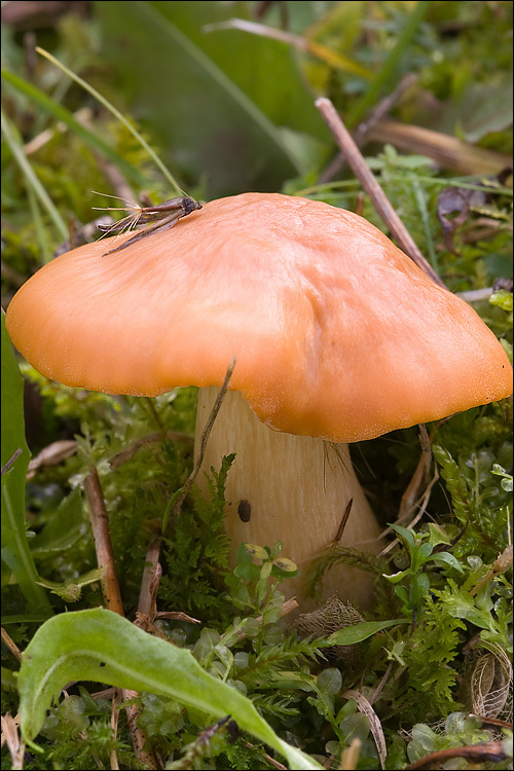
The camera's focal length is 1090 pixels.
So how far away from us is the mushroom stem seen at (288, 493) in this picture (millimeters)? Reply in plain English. Approximately 142mm.
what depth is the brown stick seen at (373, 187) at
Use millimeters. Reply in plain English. Estimated at 177mm.
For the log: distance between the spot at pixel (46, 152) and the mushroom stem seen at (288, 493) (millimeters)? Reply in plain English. Around 119mm, point to point.
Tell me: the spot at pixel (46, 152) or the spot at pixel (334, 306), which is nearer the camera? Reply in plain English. That's the spot at pixel (334, 306).
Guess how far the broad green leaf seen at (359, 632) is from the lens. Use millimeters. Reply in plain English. About 133mm.
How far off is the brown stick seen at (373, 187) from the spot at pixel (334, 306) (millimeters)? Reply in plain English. About 58mm.
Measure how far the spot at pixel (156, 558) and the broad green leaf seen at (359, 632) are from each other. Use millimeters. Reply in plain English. About 29mm.
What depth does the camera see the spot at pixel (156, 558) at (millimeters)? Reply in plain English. Close to 144mm.
